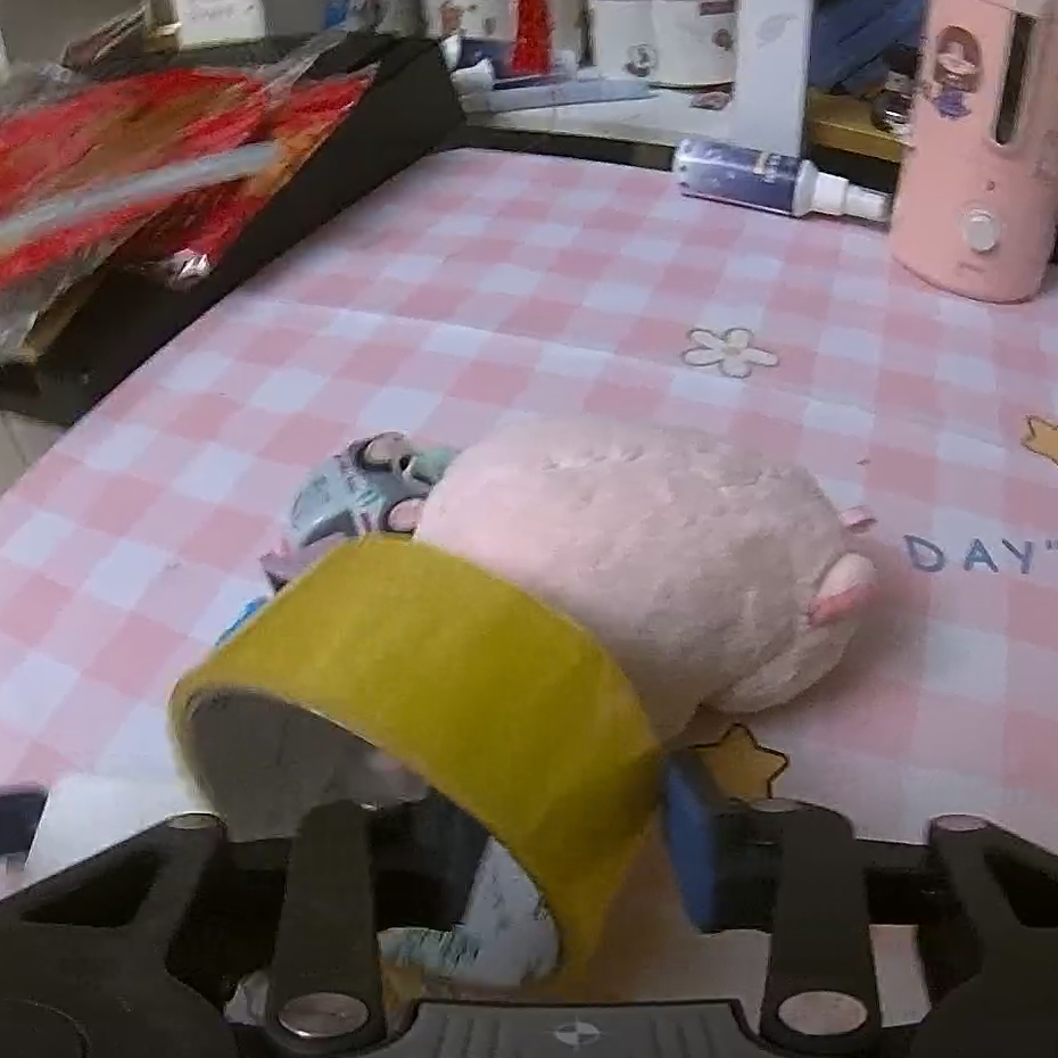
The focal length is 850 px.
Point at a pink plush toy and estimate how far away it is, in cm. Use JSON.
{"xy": [705, 562], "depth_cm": 17.2}
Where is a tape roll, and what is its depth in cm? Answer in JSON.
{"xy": [403, 650], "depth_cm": 12.7}
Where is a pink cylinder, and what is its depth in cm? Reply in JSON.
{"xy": [1009, 43], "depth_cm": 27.6}
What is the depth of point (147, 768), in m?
0.210
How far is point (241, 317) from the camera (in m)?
0.369
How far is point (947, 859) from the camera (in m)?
0.079
